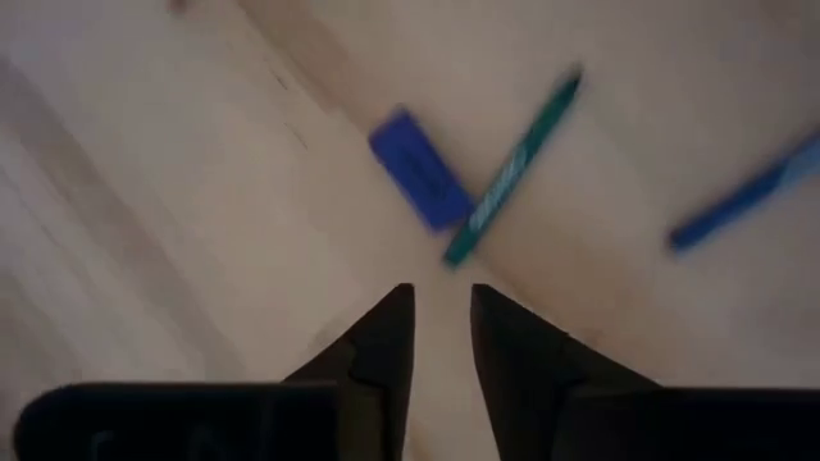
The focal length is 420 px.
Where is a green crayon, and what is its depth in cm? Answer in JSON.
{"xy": [514, 167], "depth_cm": 16.1}
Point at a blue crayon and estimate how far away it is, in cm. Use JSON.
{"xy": [742, 192], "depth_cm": 14.3}
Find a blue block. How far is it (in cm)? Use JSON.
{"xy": [420, 172], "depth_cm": 16.9}
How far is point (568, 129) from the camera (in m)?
0.158
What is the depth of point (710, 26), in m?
0.144
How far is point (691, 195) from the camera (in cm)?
15.0
